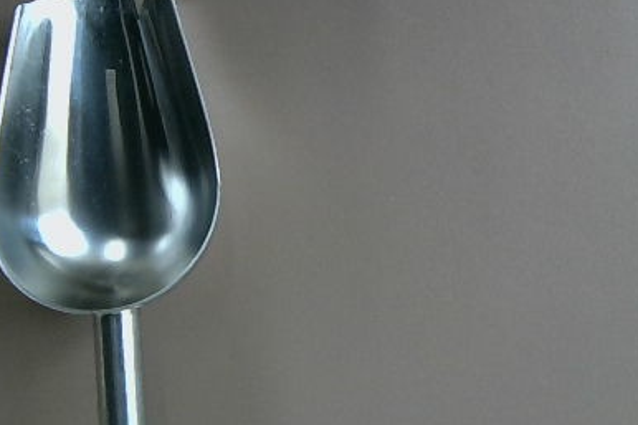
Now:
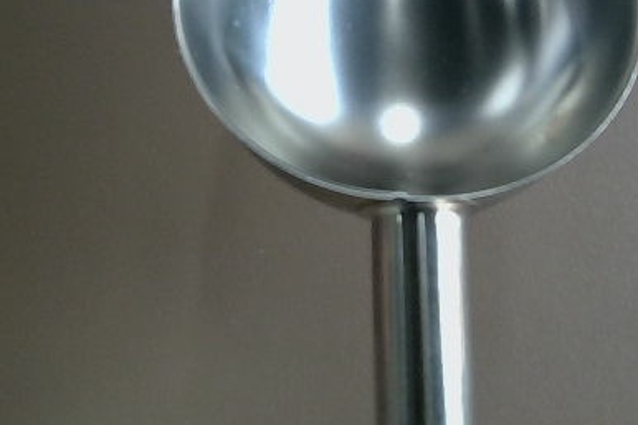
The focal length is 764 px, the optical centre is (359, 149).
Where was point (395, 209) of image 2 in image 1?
moved
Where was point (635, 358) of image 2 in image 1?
[223, 311]
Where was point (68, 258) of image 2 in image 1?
out of view
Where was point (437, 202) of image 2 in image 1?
moved
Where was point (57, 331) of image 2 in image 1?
out of view
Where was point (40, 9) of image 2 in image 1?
out of view
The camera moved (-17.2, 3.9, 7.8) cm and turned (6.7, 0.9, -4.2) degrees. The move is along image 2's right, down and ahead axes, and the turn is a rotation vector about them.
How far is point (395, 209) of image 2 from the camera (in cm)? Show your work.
In image 1: it moved, so can't triangulate
Depth ≈ 11.1 cm
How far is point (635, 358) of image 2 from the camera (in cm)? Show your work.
In image 1: (223, 311)
Lens distortion: small
With the camera's turn undone = (223, 311) rotated by (-6.7, -0.9, 4.2) degrees = (191, 396)
Parallax in x = 191 - 635 = -444 px
Pixels from centre = 191 - 359 = -168 px
Depth = (focal length · move right - pixels from centre · move ahead) / parallax = (764 · (-17.2) - (-168) · 7.8) / (-444) = (-13140.8 - (-1310.4)) / (-444) = -11830.4 / (-444) = 26.6 cm
